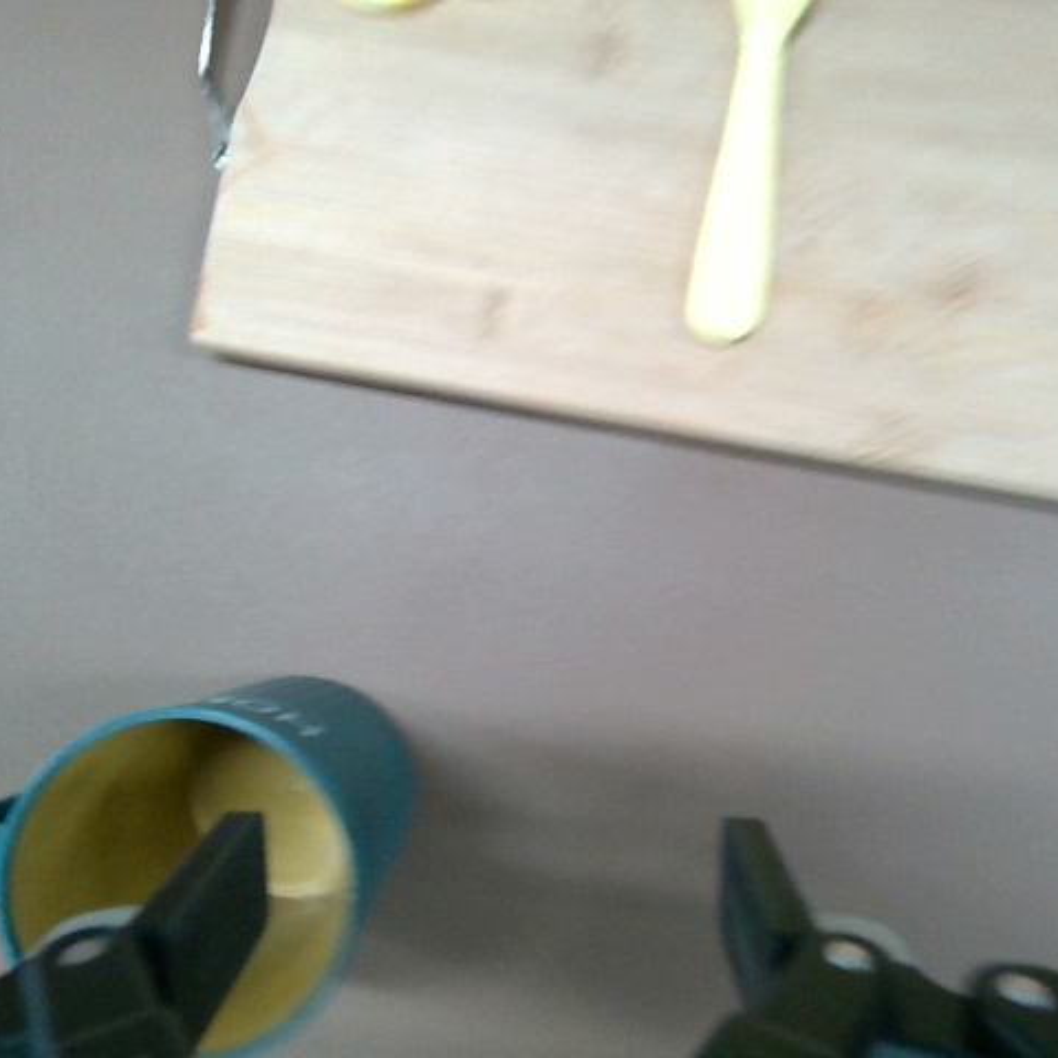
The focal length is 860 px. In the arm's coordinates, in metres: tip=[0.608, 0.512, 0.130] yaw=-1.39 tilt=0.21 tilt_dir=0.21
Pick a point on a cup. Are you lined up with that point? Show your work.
Cup: pixel (65, 854)
Spot straight below the gripper: (526, 739)
Offset right in the picture ≈ -0.119 m
Offset up in the picture ≈ -0.018 m
Picture right, in the arm's axes = (cos(yaw), sin(yaw)) = (cos(-1.39), sin(-1.39)) = (0.180, -0.984)
Picture up, in the arm's axes = (-sin(yaw), cos(yaw)) = (0.984, 0.180)
Move = offset right · picture right + offset up · picture up = -0.119 · (0.180, -0.984) + (-0.018) · (0.984, 0.180) = (-0.039, 0.114) m
New position = tip + move = (0.608, 0.512) + (-0.039, 0.114) = (0.569, 0.626) m
Distance to move = √((-0.039)² + 0.114²) = 0.120 m
Lined up (within 0.02 m)? 0.120 ≥ 0.02, so no
